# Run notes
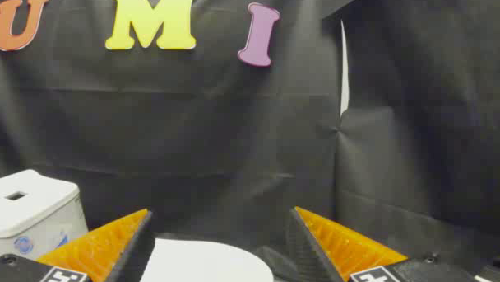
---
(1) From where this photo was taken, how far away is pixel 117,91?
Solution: 100.1 centimeters
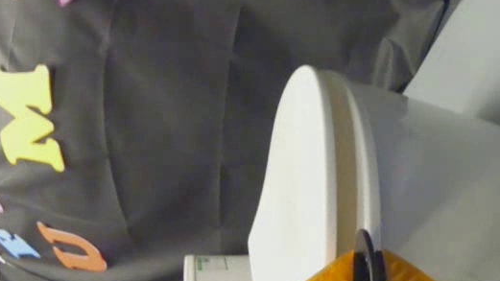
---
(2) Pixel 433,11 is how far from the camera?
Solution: 73.1 centimeters
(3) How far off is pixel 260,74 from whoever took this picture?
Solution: 96.0 centimeters
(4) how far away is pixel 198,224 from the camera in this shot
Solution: 123.6 centimeters
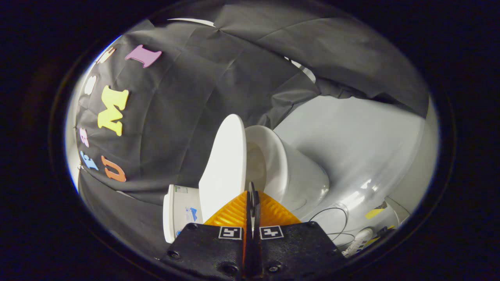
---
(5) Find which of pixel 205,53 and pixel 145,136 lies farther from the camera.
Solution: pixel 145,136
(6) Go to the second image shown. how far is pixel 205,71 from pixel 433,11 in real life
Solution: 72.8 centimeters
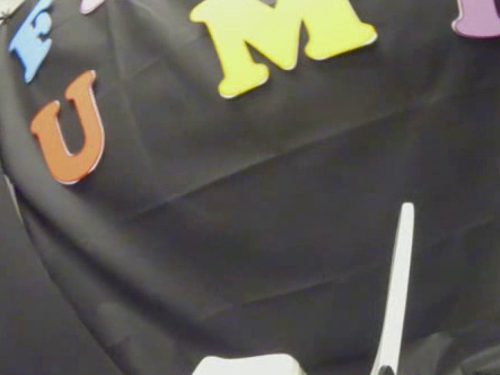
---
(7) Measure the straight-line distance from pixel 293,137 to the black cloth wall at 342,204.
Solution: 23.4 centimeters
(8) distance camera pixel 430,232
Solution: 84.8 centimeters
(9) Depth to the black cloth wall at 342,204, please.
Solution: 89.7 centimeters
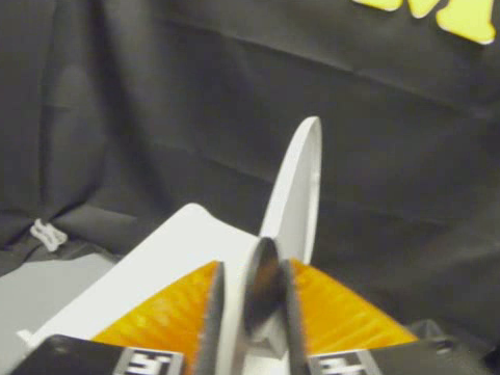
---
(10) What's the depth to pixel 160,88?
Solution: 97.8 centimeters
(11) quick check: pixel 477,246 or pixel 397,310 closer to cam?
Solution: pixel 477,246
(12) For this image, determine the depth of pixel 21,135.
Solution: 103.6 centimeters
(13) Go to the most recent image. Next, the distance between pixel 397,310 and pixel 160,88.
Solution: 124.3 centimeters
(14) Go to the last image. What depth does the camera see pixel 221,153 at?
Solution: 102.2 centimeters
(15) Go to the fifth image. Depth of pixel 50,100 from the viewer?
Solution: 103.8 centimeters
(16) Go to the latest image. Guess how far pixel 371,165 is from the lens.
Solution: 90.4 centimeters
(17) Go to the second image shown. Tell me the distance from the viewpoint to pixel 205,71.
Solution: 93.1 centimeters
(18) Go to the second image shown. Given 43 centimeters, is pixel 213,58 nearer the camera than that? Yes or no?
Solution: no
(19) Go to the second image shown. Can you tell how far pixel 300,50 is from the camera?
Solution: 92.2 centimeters
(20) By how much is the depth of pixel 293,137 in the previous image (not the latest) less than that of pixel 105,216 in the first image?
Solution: 22.2 centimeters
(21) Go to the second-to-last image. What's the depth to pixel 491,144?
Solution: 73.7 centimeters
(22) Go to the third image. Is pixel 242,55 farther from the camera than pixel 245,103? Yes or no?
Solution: no
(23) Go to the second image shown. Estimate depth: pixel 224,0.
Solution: 81.8 centimeters
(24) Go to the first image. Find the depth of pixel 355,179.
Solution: 103.2 centimeters
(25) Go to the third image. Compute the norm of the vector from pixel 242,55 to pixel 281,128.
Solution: 68.0 centimeters
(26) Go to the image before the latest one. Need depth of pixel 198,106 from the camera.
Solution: 95.1 centimeters
